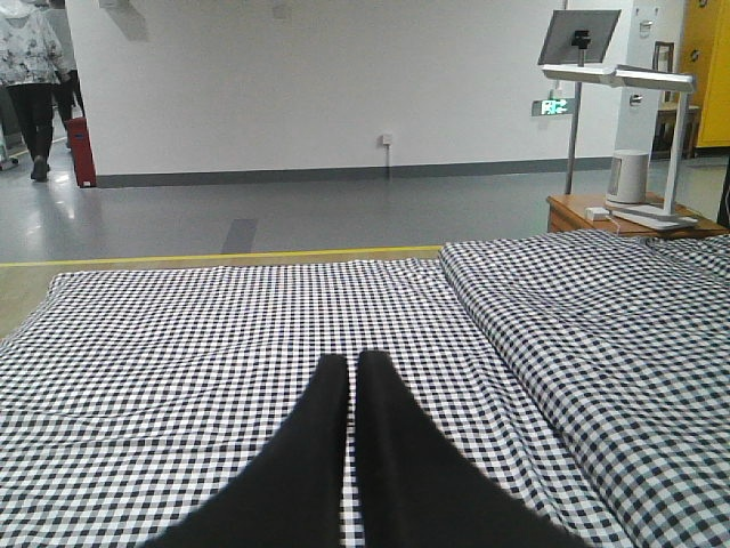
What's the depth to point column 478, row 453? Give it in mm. 804 mm
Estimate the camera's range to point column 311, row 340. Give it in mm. 1128 mm
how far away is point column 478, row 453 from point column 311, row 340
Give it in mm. 429 mm
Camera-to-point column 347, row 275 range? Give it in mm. 1451 mm
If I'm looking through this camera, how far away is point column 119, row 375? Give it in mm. 1027 mm
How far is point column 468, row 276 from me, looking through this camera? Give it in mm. 1300 mm
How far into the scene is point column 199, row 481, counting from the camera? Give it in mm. 765 mm
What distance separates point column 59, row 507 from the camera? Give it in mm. 725 mm
